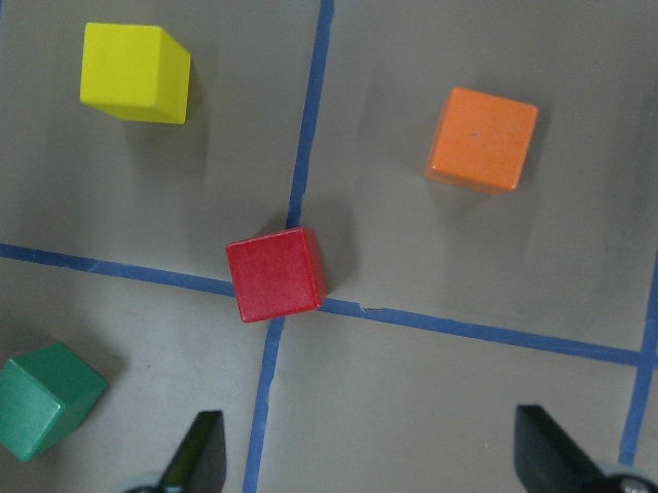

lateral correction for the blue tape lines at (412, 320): right
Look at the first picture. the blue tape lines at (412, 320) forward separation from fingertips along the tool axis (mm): 161
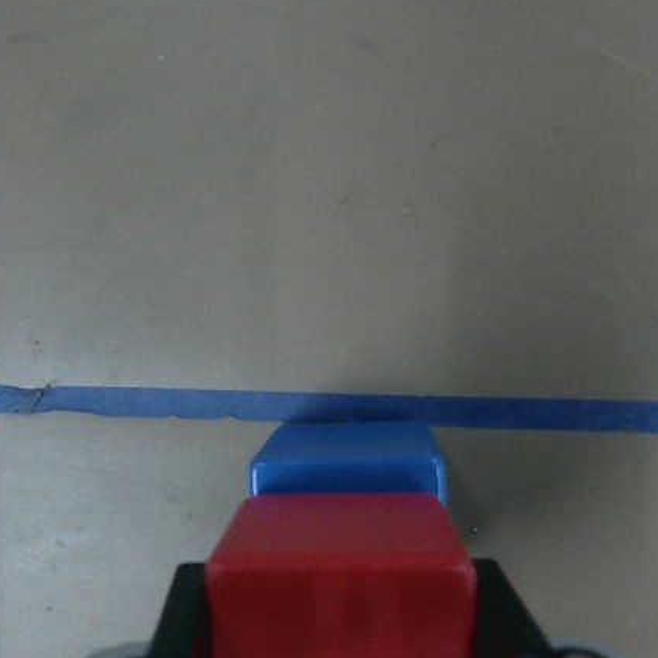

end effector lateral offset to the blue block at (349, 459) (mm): right 5
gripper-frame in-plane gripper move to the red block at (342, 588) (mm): right 0, up 12
